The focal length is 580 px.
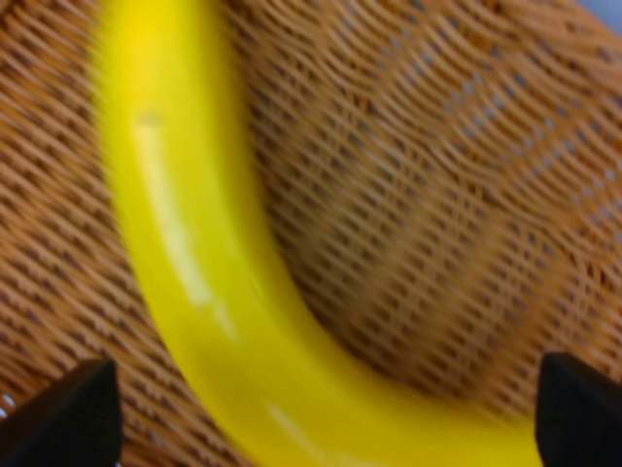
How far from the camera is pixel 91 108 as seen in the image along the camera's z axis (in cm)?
18.7

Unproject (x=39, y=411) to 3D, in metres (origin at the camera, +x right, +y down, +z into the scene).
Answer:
(-0.043, 0.028, 0.094)

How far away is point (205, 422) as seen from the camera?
191mm

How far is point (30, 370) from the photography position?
0.184 metres

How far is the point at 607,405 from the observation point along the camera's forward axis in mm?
94

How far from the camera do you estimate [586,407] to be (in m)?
0.100

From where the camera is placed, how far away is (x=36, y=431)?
89 mm

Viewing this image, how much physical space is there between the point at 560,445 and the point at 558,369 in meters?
0.014

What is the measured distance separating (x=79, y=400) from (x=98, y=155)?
105 millimetres

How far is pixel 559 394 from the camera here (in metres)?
0.109

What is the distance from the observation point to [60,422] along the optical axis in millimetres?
94

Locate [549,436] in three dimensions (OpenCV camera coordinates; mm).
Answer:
(46, 38, 114)

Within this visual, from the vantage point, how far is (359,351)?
20.1cm

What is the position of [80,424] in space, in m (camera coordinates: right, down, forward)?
(-0.039, 0.032, 0.101)
